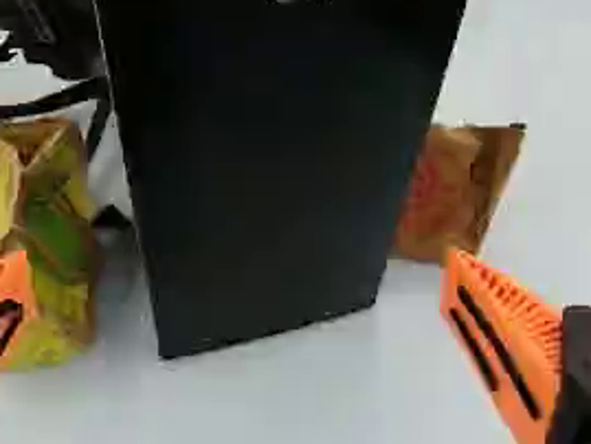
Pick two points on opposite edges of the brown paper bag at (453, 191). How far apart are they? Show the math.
Actual size ≈ 32.4 cm
Edge pixels: (426, 261), (479, 128)
Size in the image = √((479 − 426)² + (261 − 128)²) = 143 px
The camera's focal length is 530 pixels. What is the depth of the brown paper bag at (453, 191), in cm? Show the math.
Distance = focal length × actual size / size in the image = 530 × 32.4 / 143 = 120.1 cm
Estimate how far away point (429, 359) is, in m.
1.040
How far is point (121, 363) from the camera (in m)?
1.041
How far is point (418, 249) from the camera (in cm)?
120.4
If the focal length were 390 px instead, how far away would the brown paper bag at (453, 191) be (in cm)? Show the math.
Distance = focal length × actual size / size in the image = 390 × 32.4 / 143 = 88.4 cm
